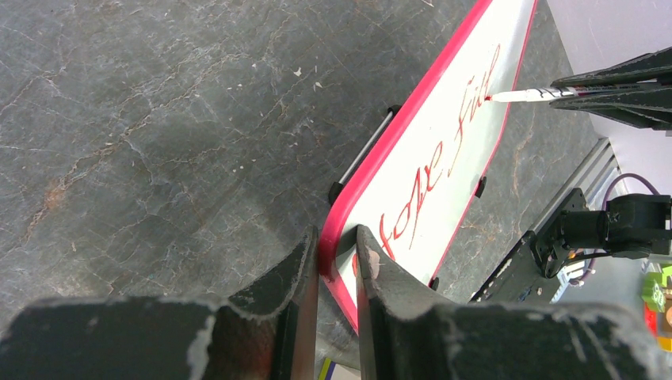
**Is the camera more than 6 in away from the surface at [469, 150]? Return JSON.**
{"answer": true}

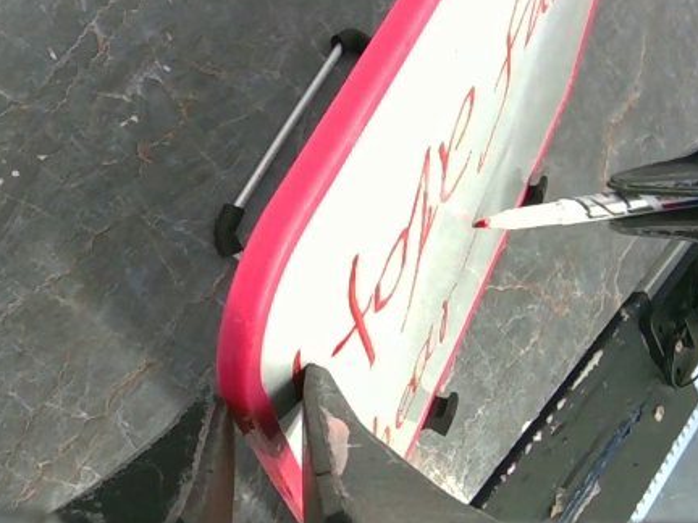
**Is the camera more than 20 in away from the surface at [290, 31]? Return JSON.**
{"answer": false}

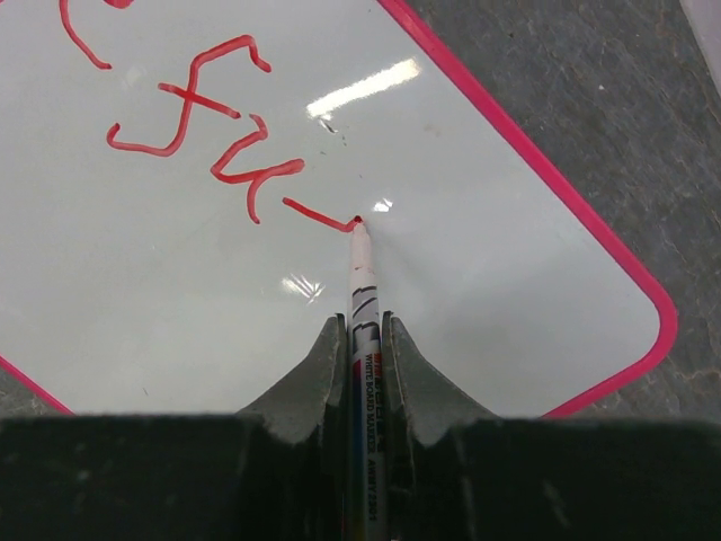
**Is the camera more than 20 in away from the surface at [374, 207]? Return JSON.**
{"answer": false}

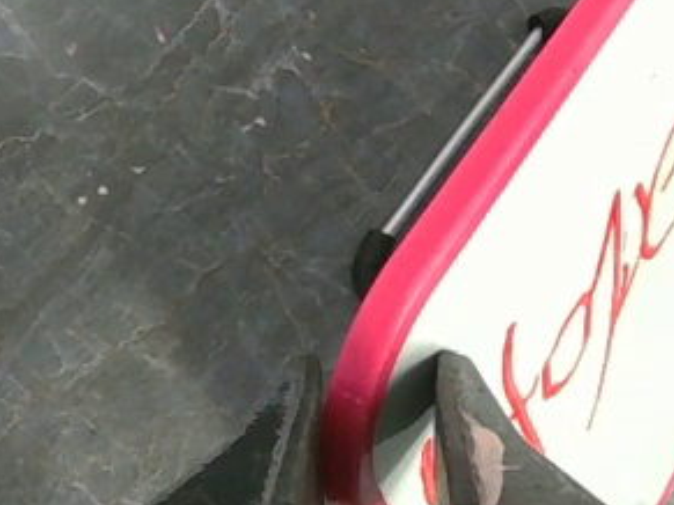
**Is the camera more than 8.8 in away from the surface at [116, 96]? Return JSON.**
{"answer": true}

